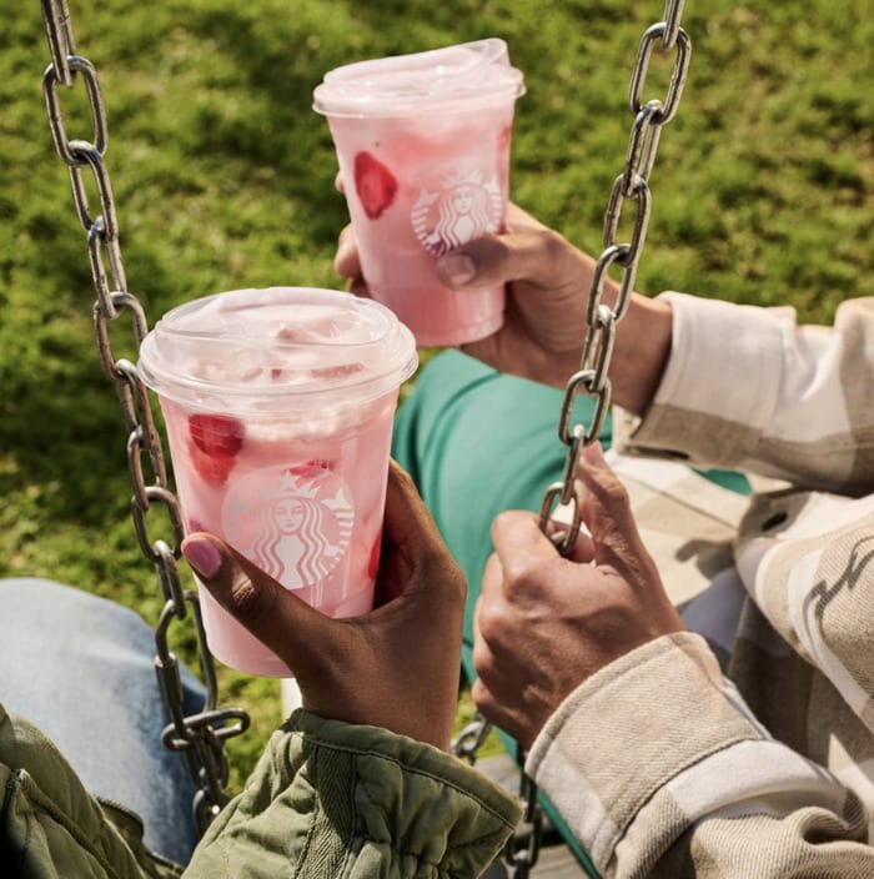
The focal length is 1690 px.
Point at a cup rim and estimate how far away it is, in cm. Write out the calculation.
Location: (331, 386)
Opposite edges: (141, 351), (416, 351)
Apparent span = 416 - 141 = 275 px
Actual span ~ 9.8 cm
Distance from the camera = focal length * actual span / apparent span = 1690 * 9.8 / 275 = 60.2 cm
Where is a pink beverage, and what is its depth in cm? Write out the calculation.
Location: (281, 441)
Opposite edges: (274, 287), (289, 673)
Apparent span = sqrt((289 - 274)**2 + (673 - 287)**2) = 386 px
Actual span ~ 13.8 cm
Distance from the camera = focal length * actual span / apparent span = 1690 * 13.8 / 386 = 60.4 cm
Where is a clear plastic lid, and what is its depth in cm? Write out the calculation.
Location: (277, 350)
Opposite edges: (140, 352), (415, 345)
Apparent span = sqrt((415 - 140)**2 + (352 - 345)**2) = 275 px
Actual span ~ 9.8 cm
Distance from the camera = focal length * actual span / apparent span = 1690 * 9.8 / 275 = 60.2 cm
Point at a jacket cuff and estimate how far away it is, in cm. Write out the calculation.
Location: (362, 807)
Opposite edges: (227, 807), (520, 814)
Apparent span = sqrt((520 - 227)**2 + (814 - 807)**2) = 293 px
Actual span ~ 10.2 cm
Distance from the camera = focal length * actual span / apparent span = 1690 * 10.2 / 293 = 58.8 cm
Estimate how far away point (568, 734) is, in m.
0.71
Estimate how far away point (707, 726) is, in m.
0.69
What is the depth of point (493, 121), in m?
0.77
